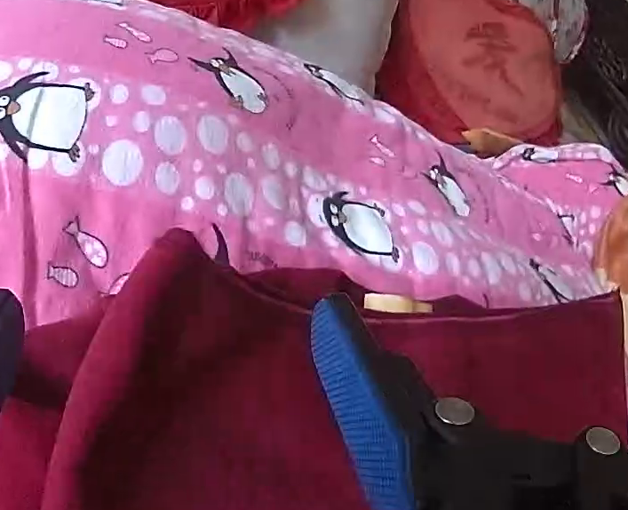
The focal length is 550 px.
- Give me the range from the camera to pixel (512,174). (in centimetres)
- Pixel (512,174) sits about 63.5 centimetres away.
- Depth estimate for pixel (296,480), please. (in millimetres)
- It's roughly 236 millimetres from the lens.
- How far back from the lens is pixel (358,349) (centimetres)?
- The depth is 10.4 centimetres.
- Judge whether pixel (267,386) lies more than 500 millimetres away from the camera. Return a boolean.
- False
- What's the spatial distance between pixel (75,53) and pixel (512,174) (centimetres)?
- 53.2 centimetres or so.
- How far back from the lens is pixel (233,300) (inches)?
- Depth: 8.9 inches.
